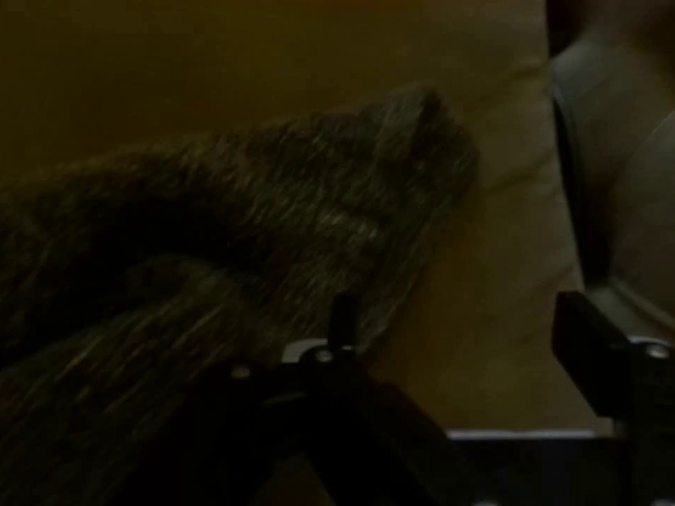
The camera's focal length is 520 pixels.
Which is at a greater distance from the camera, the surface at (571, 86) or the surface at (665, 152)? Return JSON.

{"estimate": "surface at (571, 86)"}

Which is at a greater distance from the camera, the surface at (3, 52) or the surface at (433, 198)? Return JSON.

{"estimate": "surface at (433, 198)"}

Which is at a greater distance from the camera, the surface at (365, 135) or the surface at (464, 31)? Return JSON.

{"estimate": "surface at (464, 31)"}

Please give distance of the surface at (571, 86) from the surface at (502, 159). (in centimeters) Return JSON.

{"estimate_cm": 13.7}

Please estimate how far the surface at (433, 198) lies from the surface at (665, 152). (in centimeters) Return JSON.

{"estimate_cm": 16.2}

